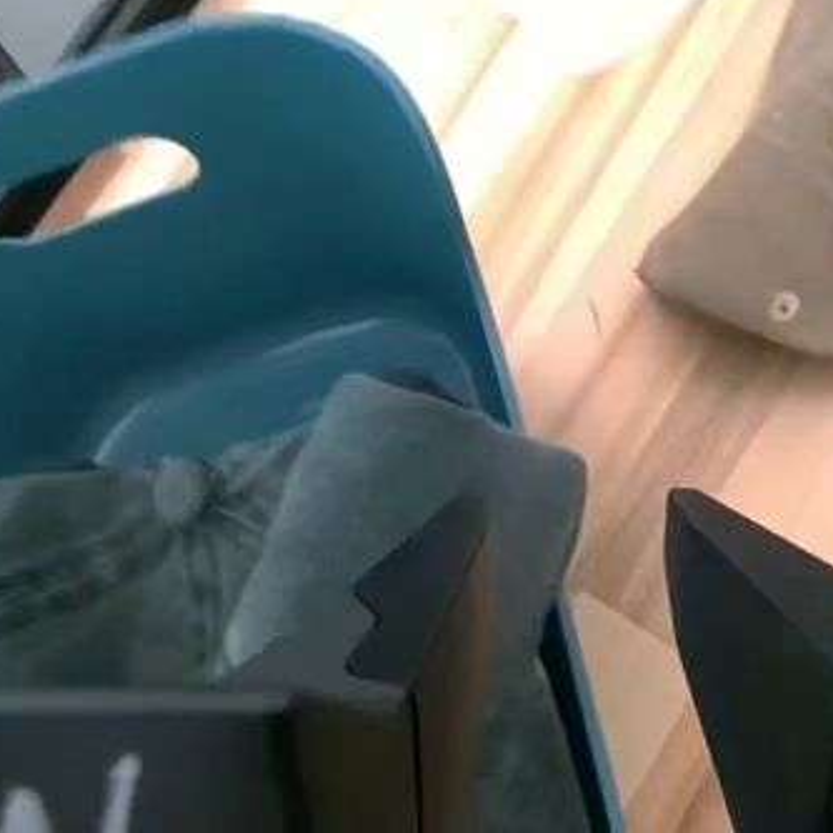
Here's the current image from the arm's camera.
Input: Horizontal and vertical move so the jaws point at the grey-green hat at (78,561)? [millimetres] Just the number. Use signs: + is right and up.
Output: [-113, -48]
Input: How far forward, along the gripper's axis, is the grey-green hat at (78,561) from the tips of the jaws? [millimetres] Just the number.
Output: 69
